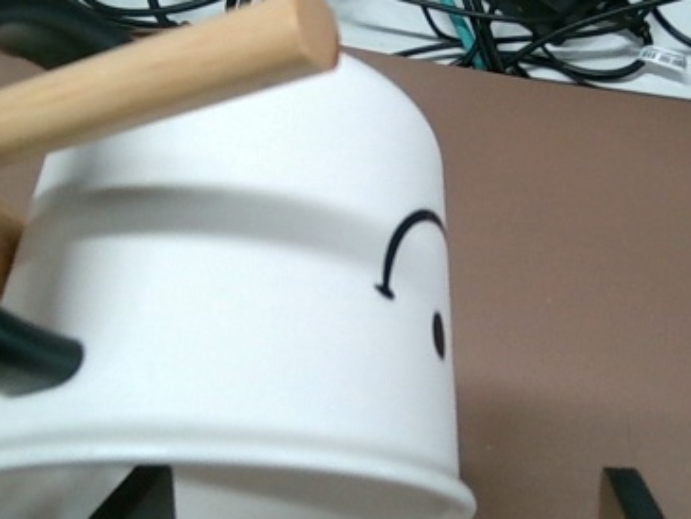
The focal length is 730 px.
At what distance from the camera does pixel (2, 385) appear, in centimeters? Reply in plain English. From the lens, pixel (2, 385) is about 11.0 cm away.
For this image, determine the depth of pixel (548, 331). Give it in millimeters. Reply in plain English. From where the picture was taken, pixel (548, 331) is about 400 mm away.
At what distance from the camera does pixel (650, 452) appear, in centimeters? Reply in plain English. Looking through the camera, pixel (650, 452) is about 36.8 cm away.
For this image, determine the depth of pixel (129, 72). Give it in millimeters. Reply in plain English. Relative to the camera, pixel (129, 72) sits at a depth of 93 mm.
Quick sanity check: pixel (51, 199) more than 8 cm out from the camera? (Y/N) Y
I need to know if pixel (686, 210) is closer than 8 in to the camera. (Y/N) N
